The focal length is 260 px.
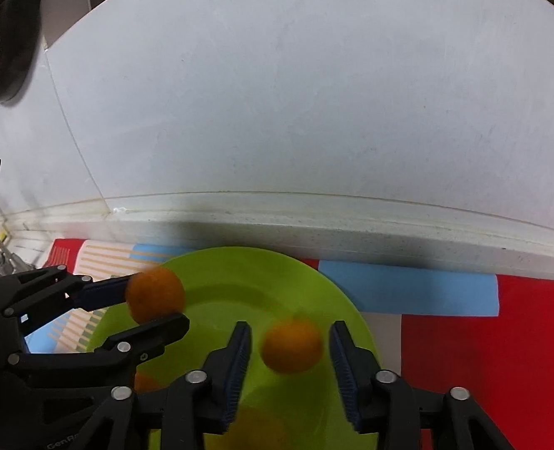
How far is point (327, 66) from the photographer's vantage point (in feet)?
0.40

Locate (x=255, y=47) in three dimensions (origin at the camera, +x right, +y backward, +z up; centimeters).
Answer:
(-1.4, -12.2, 10.3)

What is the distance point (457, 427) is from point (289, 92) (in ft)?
0.56

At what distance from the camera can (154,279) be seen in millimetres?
133

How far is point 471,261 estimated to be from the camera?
6.44 inches

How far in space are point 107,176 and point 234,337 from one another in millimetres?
216

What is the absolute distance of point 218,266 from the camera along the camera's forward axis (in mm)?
200

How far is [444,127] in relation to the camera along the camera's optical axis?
0.12 metres

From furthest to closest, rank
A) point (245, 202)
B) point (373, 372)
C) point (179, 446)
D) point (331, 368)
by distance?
point (245, 202) → point (331, 368) → point (373, 372) → point (179, 446)

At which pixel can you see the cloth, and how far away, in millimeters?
[474,347], 129 millimeters

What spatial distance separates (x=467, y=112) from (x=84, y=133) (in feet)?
0.98

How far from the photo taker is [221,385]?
68 mm

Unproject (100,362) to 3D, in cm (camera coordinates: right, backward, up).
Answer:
(-7.9, -8.1, -5.6)

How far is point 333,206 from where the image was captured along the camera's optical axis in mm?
186

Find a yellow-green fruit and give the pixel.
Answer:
(255,448)

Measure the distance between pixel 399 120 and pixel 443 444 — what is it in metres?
0.16

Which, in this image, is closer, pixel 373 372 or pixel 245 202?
pixel 373 372

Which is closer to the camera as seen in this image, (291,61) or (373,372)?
(373,372)

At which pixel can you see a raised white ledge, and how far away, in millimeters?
(328,218), 188 millimeters

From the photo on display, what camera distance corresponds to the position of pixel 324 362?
0.14 metres
